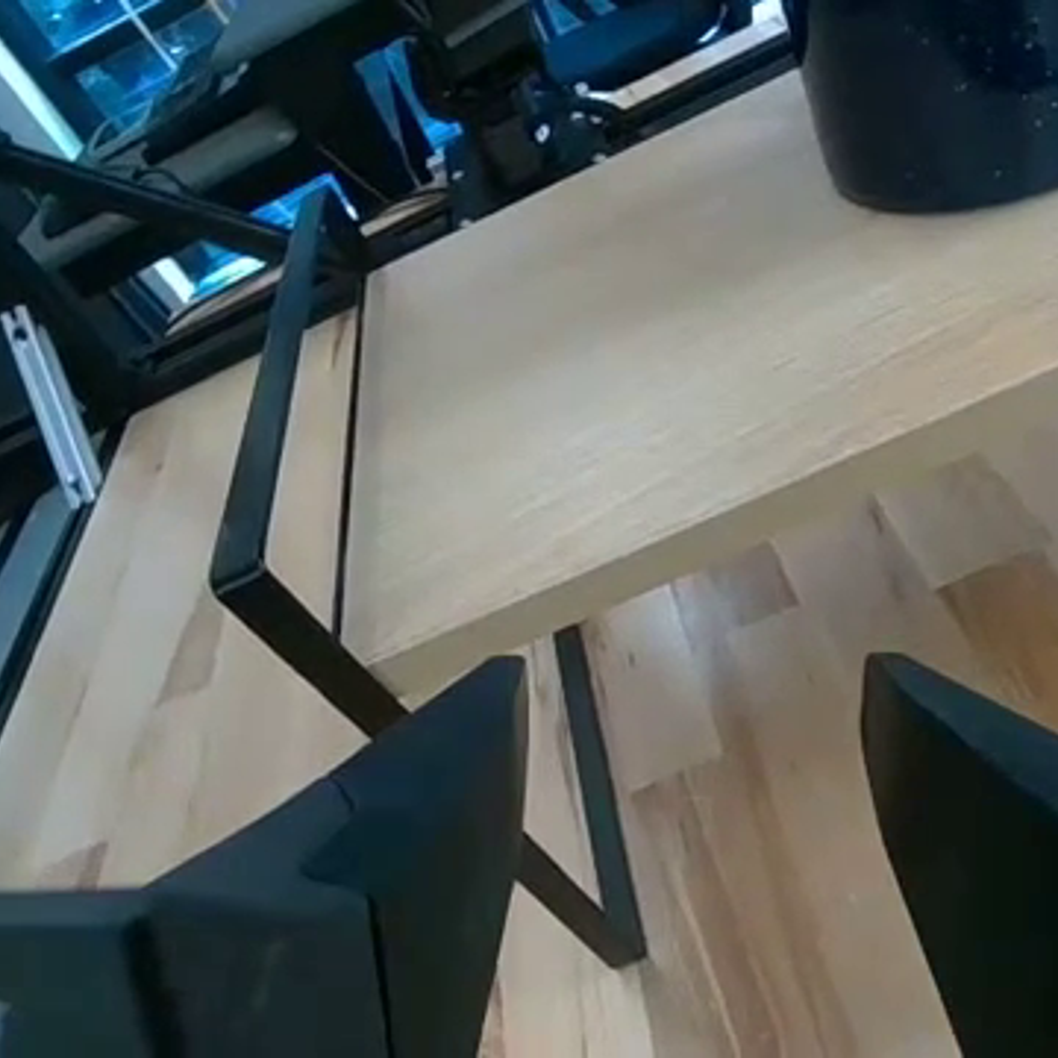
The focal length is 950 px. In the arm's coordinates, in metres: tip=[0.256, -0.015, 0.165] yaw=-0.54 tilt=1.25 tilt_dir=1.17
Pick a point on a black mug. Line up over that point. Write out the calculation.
Black mug: at (983, 98)
Going straight down, the gripper lands: below the image
Error right in the image ≈ 0.071 m
Error up in the image ≈ 0.145 m
Image right, in the arm's axes = (cos(yaw), sin(yaw)) = (cos(-0.54), sin(-0.54)) = (0.858, -0.514)
Image up, in the arm's axes = (-sin(yaw), cos(yaw)) = (0.514, 0.858)
Move = error right × image right + error up × image up = 0.071 × (0.858, -0.514) + 0.145 × (0.514, 0.858) = (0.135, 0.088) m
Goal = tip + move = (0.256, -0.015) + (0.135, 0.088) = (0.391, 0.073) m
Length of the move = √(0.135² + 0.088²) = 0.161 m
Lined up before moving (within 0.02 m)? 0.161 ≥ 0.02, so no
